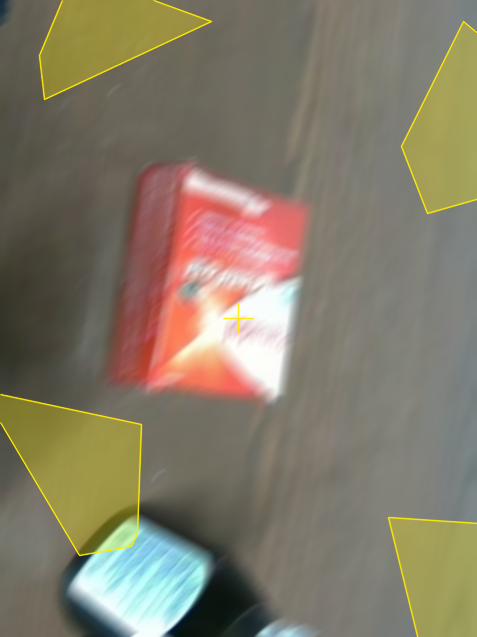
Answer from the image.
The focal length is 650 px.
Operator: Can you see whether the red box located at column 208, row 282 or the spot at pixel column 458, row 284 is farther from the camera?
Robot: Between the red box located at column 208, row 282 and the spot at pixel column 458, row 284, the more distant from the lens is the spot at pixel column 458, row 284.
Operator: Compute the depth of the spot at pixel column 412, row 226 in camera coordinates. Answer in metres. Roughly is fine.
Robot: The estimated depth of the spot at pixel column 412, row 226 from the camera is 0.40 metres.
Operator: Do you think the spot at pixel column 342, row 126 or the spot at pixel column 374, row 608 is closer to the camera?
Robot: In the comparison between the spot at pixel column 342, row 126 and the spot at pixel column 374, row 608, the closer to the camera is the spot at pixel column 342, row 126.
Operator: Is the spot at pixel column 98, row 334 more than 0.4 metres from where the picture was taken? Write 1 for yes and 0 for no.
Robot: 0
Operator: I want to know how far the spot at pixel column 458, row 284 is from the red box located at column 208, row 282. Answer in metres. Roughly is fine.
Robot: Taking depth into account, the spot at pixel column 458, row 284 and the red box located at column 208, row 282 are 0.25 metres apart.
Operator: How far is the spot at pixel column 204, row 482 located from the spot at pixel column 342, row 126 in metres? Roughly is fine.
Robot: The distance separating the spot at pixel column 204, row 482 and the spot at pixel column 342, row 126 is roughly 0.20 metres.
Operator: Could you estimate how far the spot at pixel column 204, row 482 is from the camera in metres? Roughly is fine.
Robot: Measured from the camera, the spot at pixel column 204, row 482 is 0.30 metres away.
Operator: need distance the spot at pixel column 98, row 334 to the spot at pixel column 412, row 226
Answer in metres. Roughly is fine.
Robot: The vector from the spot at pixel column 98, row 334 to the spot at pixel column 412, row 226 has a length of 0.23 metres.
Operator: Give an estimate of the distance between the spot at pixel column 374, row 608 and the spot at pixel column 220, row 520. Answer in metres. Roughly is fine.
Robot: The vector from the spot at pixel column 374, row 608 to the spot at pixel column 220, row 520 has a length of 0.16 metres.
